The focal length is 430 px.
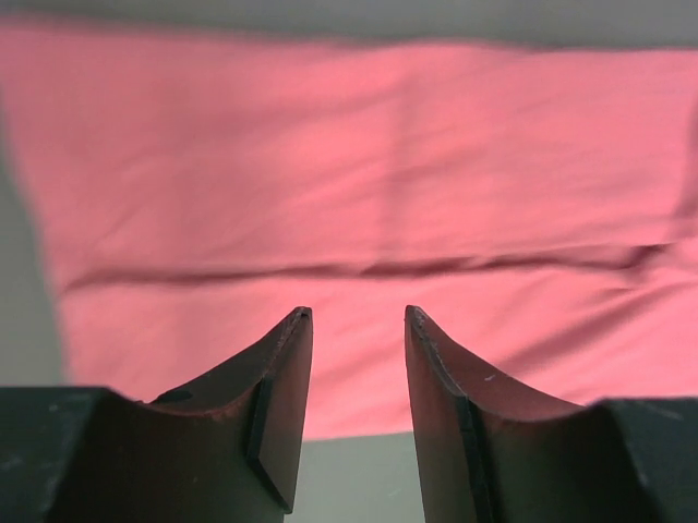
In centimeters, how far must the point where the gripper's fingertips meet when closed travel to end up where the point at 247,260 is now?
12.3

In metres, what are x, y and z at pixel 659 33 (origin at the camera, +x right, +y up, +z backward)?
(0.175, 0.131, -0.242)

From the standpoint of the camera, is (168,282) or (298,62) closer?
(298,62)

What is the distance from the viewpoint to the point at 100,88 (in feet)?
0.715

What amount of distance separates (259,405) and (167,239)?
19.7cm

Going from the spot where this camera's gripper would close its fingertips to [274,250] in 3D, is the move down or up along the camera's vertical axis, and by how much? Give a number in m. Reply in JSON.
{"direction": "up", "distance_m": 0.026}

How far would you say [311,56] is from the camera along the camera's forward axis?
0.734 ft

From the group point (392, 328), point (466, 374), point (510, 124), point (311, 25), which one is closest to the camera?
point (466, 374)

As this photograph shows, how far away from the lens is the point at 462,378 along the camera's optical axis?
3.36 inches

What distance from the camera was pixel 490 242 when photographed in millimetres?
266

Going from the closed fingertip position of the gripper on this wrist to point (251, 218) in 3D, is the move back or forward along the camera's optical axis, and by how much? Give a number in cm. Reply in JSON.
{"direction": "forward", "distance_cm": 9.6}

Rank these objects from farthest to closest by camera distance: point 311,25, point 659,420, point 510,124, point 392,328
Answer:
1. point 392,328
2. point 510,124
3. point 311,25
4. point 659,420

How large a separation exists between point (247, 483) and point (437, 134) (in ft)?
0.700

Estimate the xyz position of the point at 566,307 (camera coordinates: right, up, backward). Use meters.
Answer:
(0.138, -0.030, -0.275)

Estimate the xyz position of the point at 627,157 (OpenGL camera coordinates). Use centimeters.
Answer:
(16.3, 6.3, -25.1)

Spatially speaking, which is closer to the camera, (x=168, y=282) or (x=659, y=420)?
(x=659, y=420)

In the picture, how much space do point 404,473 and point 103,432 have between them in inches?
12.50

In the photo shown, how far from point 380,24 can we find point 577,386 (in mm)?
267

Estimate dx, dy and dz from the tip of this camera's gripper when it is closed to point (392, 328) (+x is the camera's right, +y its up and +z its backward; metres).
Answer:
(0.023, -0.024, -0.126)

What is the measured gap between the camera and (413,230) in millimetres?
258

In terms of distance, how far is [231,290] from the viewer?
25.8 centimetres

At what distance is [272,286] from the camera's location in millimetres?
258

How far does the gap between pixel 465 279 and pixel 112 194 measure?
8.40 inches

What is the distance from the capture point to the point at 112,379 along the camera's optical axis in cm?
26.6

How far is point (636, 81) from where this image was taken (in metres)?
0.246

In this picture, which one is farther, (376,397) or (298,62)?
(376,397)

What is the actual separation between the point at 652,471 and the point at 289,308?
24.2 centimetres
